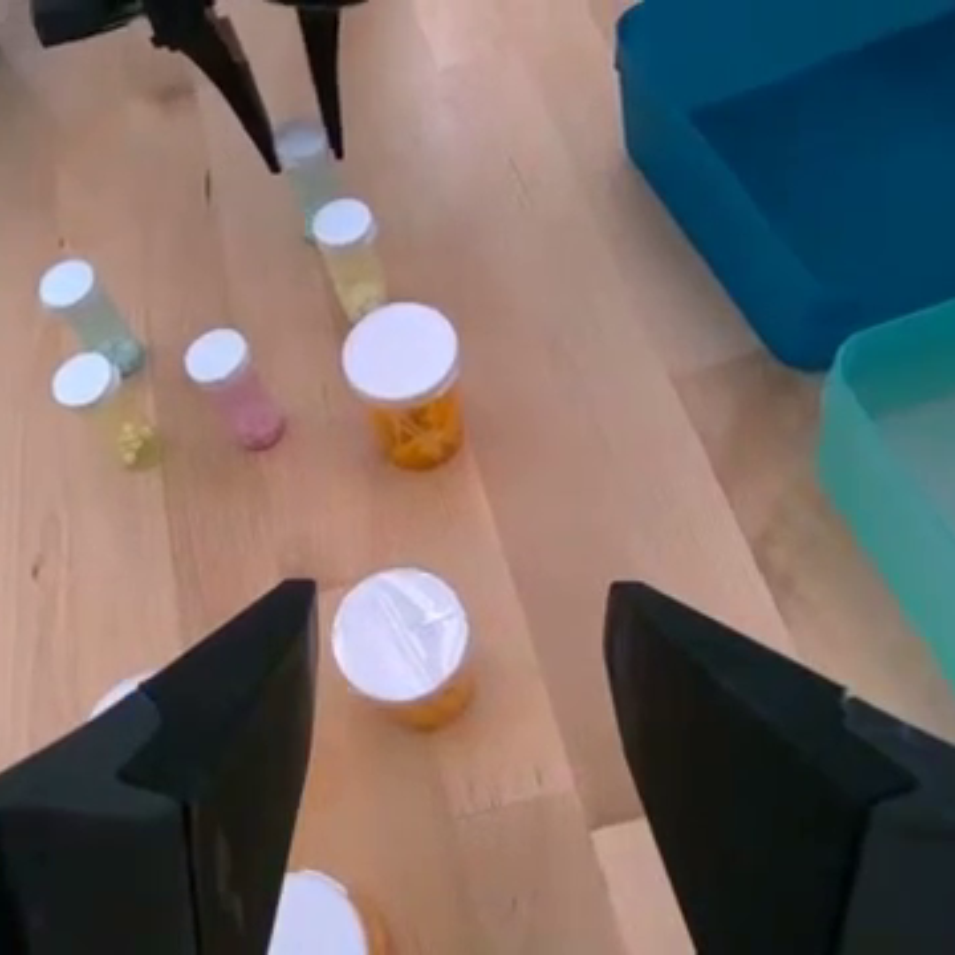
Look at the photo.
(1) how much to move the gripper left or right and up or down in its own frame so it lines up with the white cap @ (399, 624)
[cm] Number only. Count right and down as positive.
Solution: [-0.8, 9.0]
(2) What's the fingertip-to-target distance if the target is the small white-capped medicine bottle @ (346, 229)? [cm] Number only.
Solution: 29.3
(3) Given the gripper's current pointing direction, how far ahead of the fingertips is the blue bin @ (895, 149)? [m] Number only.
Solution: 0.355
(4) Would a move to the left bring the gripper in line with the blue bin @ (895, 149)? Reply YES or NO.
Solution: NO
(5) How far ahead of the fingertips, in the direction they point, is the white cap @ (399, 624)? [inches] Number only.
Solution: 6.1
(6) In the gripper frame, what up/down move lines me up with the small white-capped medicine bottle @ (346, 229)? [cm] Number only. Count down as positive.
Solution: -2.5
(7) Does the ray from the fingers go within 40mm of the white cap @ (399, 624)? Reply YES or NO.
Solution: NO
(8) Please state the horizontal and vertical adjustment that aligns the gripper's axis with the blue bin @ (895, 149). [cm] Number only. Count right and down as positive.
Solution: [23.6, -5.9]
